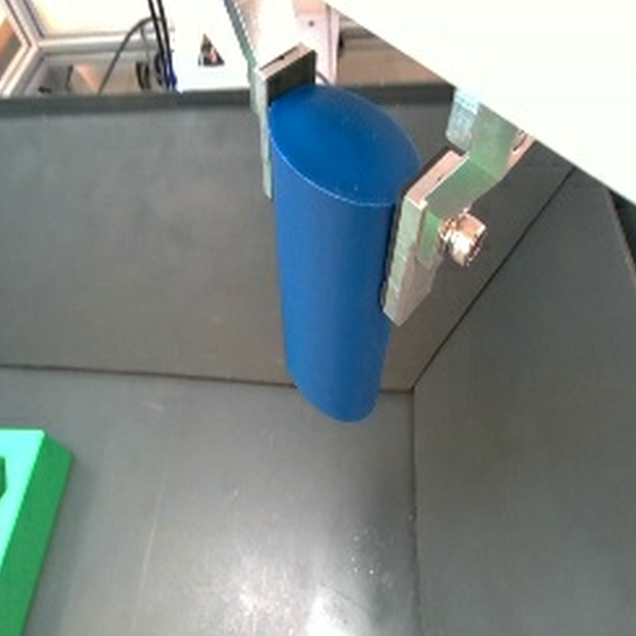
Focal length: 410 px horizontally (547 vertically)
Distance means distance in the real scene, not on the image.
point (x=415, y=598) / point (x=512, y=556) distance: 3.7 in
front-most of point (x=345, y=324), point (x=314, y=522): point (x=345, y=324)
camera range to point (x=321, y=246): 5.0 in
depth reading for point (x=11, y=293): 17.9 in
